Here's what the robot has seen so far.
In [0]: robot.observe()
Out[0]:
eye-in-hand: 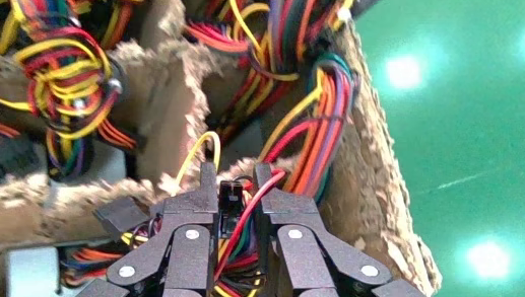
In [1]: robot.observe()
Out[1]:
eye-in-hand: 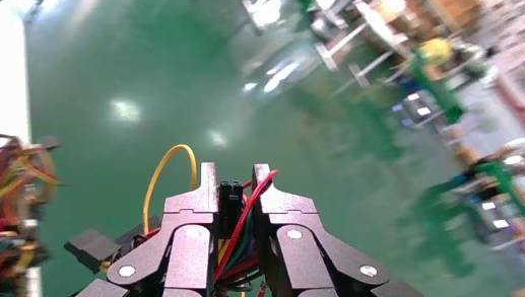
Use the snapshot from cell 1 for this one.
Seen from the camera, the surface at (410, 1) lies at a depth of 5.760 m.
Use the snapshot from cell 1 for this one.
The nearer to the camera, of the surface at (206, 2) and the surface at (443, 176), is the surface at (206, 2).
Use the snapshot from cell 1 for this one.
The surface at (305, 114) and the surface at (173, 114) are 1.619 m apart.
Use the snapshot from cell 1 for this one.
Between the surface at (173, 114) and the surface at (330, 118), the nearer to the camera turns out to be the surface at (173, 114).
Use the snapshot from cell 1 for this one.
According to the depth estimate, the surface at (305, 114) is 3.724 m from the camera.
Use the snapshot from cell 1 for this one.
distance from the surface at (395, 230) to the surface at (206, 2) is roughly 2.391 m
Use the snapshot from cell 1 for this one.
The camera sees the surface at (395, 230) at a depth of 3.710 m.
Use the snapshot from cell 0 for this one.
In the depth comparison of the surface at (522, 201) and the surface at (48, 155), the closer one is the surface at (48, 155).
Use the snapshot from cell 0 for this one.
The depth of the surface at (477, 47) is 1.577 m.
